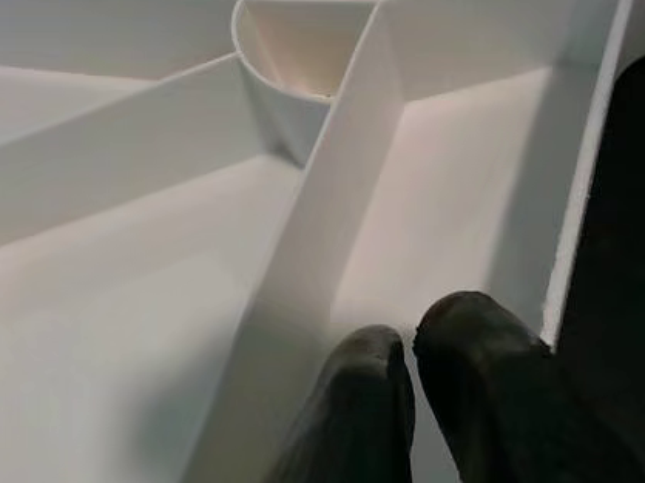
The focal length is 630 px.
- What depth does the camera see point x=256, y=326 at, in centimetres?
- 13.9 centimetres
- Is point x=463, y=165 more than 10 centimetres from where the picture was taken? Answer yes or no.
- Yes
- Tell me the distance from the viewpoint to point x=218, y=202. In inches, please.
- 8.3 inches
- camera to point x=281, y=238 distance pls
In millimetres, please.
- 148 millimetres
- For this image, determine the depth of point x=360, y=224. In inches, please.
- 6.8 inches
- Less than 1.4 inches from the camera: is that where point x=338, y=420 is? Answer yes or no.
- No
